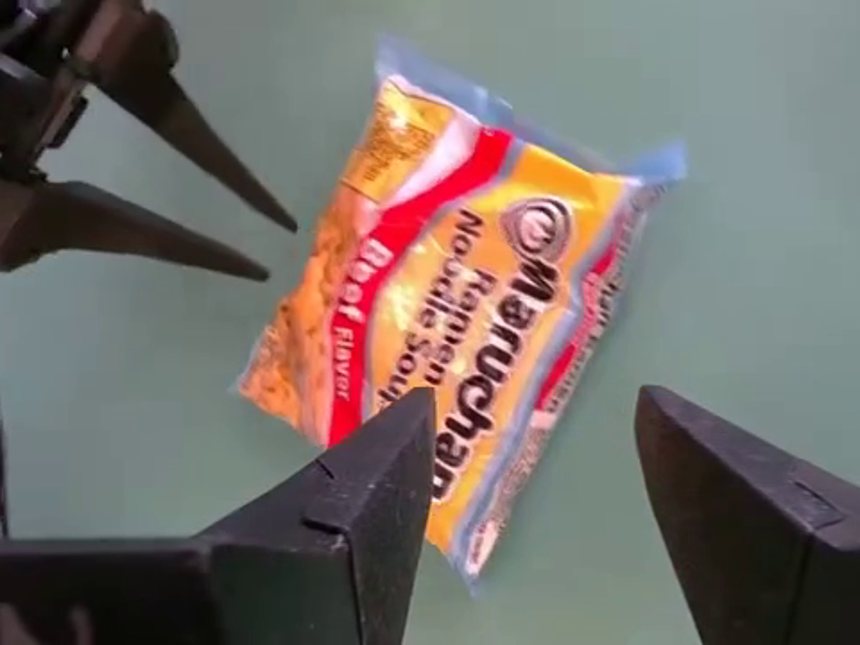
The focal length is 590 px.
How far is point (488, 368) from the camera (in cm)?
18.2
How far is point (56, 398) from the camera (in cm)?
29.8
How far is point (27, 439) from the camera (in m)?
0.30
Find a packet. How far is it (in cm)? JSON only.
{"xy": [455, 294], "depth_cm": 18.5}
